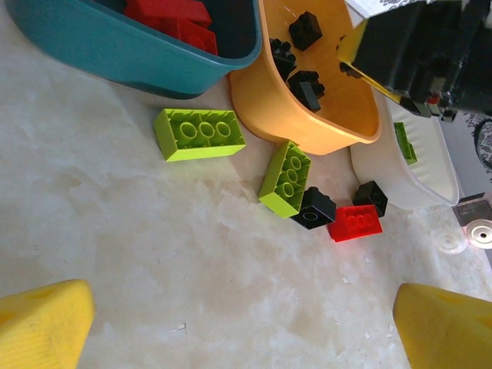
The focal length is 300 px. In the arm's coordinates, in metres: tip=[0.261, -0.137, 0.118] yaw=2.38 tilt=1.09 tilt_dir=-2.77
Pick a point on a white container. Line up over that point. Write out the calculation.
White container: pixel (378, 157)
Where the gripper would land: (124, 315)
Error right in the picture ≈ 0.238 m
Error up in the picture ≈ 0.175 m
Picture right, in the arm's axes = (cos(yaw), sin(yaw)) = (cos(2.38), sin(2.38)) = (-0.724, 0.690)
Picture up, in the arm's axes = (-sin(yaw), cos(yaw)) = (-0.690, -0.724)
Move = error right × picture right + error up × picture up = 0.238 × (-0.724, 0.690) + 0.175 × (-0.690, -0.724) = (-0.293, 0.038) m
New position = tip + move = (0.261, -0.137) + (-0.293, 0.038) = (-0.032, -0.099) m
Length of the move = √((-0.293)² + 0.038²) = 0.295 m
Lined up to begin with (within 0.02 m)? 0.295 ≥ 0.02, so no
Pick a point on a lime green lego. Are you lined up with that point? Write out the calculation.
Lime green lego: pixel (190, 134)
Where the gripper would land: (124, 315)
Error right in the picture ≈ 0.019 m
Error up in the picture ≈ 0.122 m
Picture right, in the arm's axes = (cos(yaw), sin(yaw)) = (cos(2.38), sin(2.38)) = (-0.724, 0.690)
Picture up, in the arm's axes = (-sin(yaw), cos(yaw)) = (-0.690, -0.724)
Move = error right × picture right + error up × picture up = 0.019 × (-0.724, 0.690) + 0.122 × (-0.690, -0.724) = (-0.098, -0.075) m
New position = tip + move = (0.261, -0.137) + (-0.098, -0.075) = (0.163, -0.212) m
Length of the move = √((-0.098)² + (-0.075)²) = 0.123 m
Lined up (within 0.02 m)? 0.123 ≥ 0.02, so no
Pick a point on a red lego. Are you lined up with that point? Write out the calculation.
Red lego: pixel (356, 222)
Where the gripper would land: (124, 315)
Error right in the picture ≈ 0.205 m
Error up in the picture ≈ 0.096 m
Picture right, in the arm's axes = (cos(yaw), sin(yaw)) = (cos(2.38), sin(2.38)) = (-0.724, 0.690)
Picture up, in the arm's axes = (-sin(yaw), cos(yaw)) = (-0.690, -0.724)
Move = error right × picture right + error up × picture up = 0.205 × (-0.724, 0.690) + 0.096 × (-0.690, -0.724) = (-0.215, 0.072) m
New position = tip + move = (0.261, -0.137) + (-0.215, 0.072) = (0.046, -0.065) m
Length of the move = √((-0.215)² + 0.072²) = 0.227 m
Lined up (within 0.02 m)? 0.227 ≥ 0.02, so no
